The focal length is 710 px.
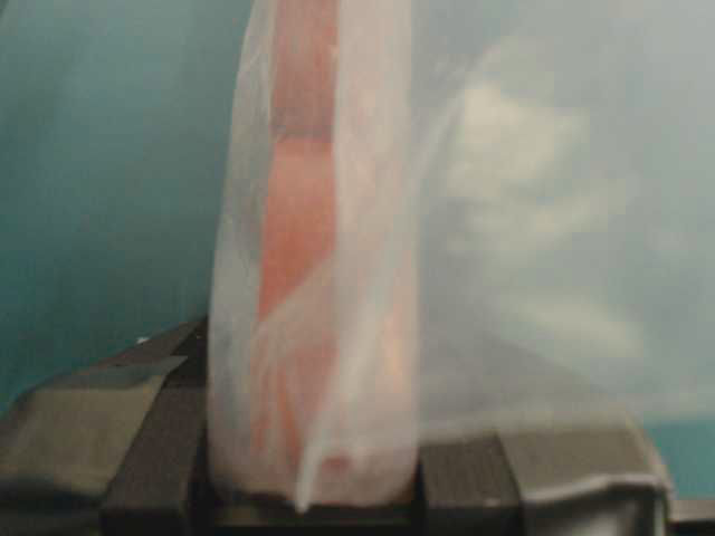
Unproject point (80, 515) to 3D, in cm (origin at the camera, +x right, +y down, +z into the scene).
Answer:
(-2.8, 2.7, 7.5)

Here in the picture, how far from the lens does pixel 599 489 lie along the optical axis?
78 millimetres

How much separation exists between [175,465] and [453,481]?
0.03 metres

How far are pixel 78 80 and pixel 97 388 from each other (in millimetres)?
61

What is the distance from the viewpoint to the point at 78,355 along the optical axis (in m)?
0.12

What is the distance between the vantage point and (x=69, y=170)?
4.87 inches

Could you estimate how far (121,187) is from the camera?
125 millimetres

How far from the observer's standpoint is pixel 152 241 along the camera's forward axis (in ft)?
0.41

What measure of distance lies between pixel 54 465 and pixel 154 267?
5.1 cm

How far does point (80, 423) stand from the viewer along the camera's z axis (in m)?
0.08

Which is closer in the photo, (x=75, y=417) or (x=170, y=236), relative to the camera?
(x=75, y=417)

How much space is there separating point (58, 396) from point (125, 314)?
0.04 meters

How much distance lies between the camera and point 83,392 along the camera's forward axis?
8.8 centimetres

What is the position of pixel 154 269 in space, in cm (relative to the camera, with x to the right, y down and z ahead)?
(-3.3, 0.1, 12.4)

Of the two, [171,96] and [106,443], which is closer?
[106,443]

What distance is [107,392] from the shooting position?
8.8 centimetres

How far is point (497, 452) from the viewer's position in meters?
0.08

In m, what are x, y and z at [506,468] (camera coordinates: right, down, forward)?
(0.019, 0.023, 0.081)

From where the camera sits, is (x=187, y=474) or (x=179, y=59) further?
(x=179, y=59)
